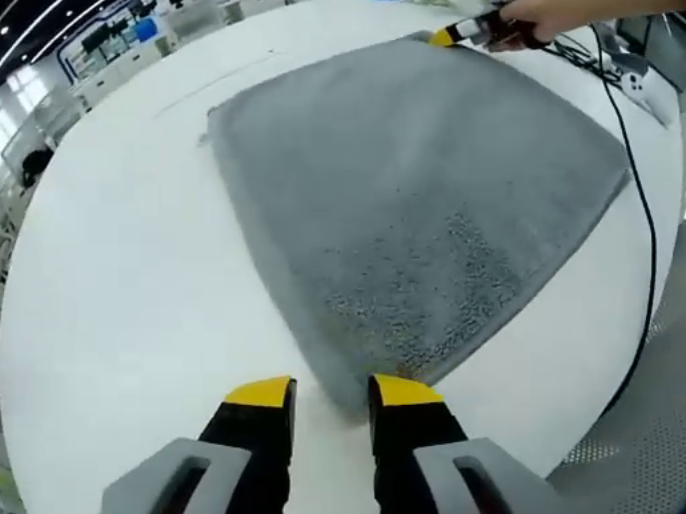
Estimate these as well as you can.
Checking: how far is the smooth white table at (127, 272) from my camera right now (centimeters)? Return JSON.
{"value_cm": 19.2}

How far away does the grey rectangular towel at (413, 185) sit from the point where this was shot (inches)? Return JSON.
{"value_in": 7.4}

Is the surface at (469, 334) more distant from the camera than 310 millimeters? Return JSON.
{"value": false}

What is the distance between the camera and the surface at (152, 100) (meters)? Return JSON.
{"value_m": 0.397}

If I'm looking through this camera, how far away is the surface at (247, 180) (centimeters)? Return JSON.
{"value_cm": 21.4}

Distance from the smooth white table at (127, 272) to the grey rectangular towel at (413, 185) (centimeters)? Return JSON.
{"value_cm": 24.3}

